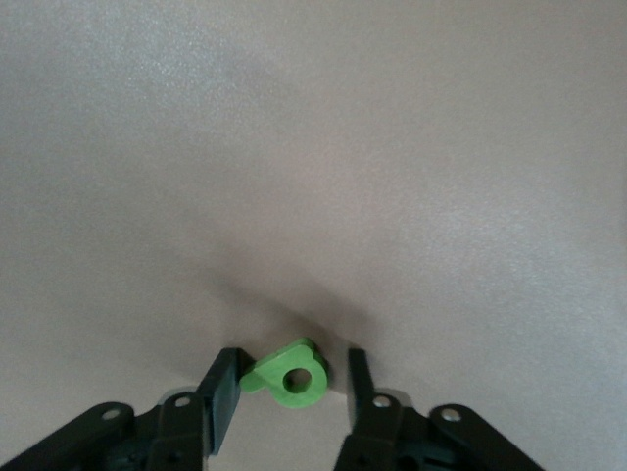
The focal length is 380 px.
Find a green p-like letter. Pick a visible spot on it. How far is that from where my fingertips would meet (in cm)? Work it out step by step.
Where the fingertips would meet: pixel (292, 383), depth: about 16.4 cm
Green p-like letter: pixel (292, 372), depth: about 15.3 cm
Forward = object depth - fingertip depth = 15.3 - 16.4 = -1.1 cm
Right of the fingertips: about 0.1 cm
Down from the fingertips: about -0.9 cm
Total distance = sqrt(forward^2 + right^2 + down^2) = sqrt((-1.1)^2 + 0.1^2 + (-0.9)^2) = 1.4 cm
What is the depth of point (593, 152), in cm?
13.9
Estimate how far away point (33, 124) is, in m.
0.140
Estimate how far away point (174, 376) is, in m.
0.155
